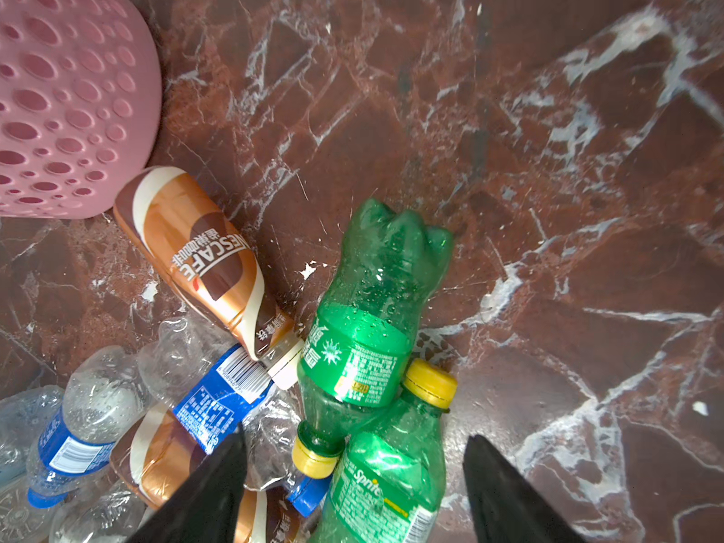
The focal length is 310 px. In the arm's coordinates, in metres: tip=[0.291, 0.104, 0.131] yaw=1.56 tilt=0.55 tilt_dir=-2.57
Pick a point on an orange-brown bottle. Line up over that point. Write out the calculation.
Orange-brown bottle: at (188, 240)
Where the gripper would land: (392, 372)
Gap right in the image ≈ -0.127 m
Gap up in the image ≈ 0.070 m
Image right, in the arm's axes = (cos(yaw), sin(yaw)) = (cos(1.56), sin(1.56)) = (0.011, 1.000)
Image up, in the arm's axes = (-sin(yaw), cos(yaw)) = (-1.000, 0.011)
Move = gap right × image right + gap up × image up = -0.127 × (0.011, 1.000) + 0.070 × (-1.000, 0.011) = (-0.071, -0.126) m
Goal = tip + move = (0.291, 0.104) + (-0.071, -0.126) = (0.220, -0.022) m
Distance to move = √((-0.071)² + (-0.126)²) = 0.145 m
Lined up before moving (within 0.02 m)? 0.145 ≥ 0.02, so no
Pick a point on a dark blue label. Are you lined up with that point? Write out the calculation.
Dark blue label: at (213, 408)
Where the gripper would land: (392, 372)
Gap right in the image ≈ -0.120 m
Gap up in the image ≈ -0.034 m
Image right, in the arm's axes = (cos(yaw), sin(yaw)) = (cos(1.56), sin(1.56)) = (0.011, 1.000)
Image up, in the arm's axes = (-sin(yaw), cos(yaw)) = (-1.000, 0.011)
Move = gap right × image right + gap up × image up = -0.120 × (0.011, 1.000) + (-0.034) × (-1.000, 0.011) = (0.033, -0.120) m
Goal = tip + move = (0.291, 0.104) + (0.033, -0.120) = (0.324, -0.016) m
Distance to move = √(0.033² + (-0.120)²) = 0.124 m
Lined up (within 0.02 m)? 0.124 ≥ 0.02, so no
